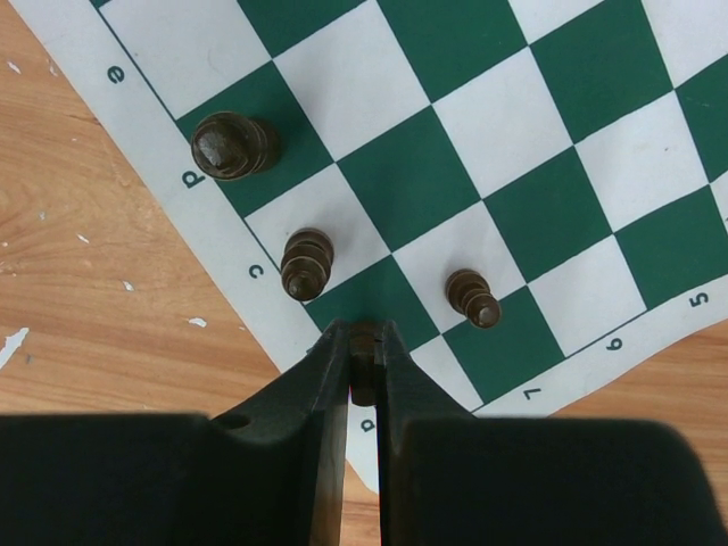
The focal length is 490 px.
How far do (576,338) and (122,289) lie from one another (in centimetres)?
17.0

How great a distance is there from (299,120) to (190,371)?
10.0cm

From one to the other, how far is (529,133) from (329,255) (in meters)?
0.081

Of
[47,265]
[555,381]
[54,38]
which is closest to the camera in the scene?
[54,38]

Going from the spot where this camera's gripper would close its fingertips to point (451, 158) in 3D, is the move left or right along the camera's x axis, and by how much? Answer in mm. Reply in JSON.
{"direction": "right", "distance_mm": 30}

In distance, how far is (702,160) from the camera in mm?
171

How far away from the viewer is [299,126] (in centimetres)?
16.1

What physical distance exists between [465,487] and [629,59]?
176 mm

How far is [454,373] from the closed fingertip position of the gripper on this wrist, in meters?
0.058

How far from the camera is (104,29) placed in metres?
0.150

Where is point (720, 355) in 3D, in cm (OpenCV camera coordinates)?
(15.0, 3.5, 19.7)

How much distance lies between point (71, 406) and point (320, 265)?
0.118 meters

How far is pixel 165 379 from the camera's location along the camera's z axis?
185mm

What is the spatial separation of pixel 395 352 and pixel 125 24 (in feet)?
0.420

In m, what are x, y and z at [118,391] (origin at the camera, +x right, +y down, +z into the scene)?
(-0.091, 0.044, 0.185)

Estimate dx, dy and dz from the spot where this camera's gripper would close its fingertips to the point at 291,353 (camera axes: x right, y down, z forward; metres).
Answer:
(-0.027, 0.011, 0.035)

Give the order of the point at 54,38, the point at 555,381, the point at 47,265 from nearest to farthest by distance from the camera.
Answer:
the point at 54,38, the point at 47,265, the point at 555,381

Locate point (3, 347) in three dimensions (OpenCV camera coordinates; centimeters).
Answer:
(-12.8, 2.6, 17.8)

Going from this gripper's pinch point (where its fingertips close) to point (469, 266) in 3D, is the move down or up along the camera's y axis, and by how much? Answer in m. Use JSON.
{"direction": "up", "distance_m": 0.021}

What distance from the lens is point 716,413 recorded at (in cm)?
20.6

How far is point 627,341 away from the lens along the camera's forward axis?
0.192 m

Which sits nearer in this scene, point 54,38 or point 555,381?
point 54,38

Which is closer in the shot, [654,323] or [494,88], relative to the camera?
[494,88]

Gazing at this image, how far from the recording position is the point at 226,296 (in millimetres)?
177

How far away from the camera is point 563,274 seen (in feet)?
0.595

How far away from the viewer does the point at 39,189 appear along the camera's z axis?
0.163m
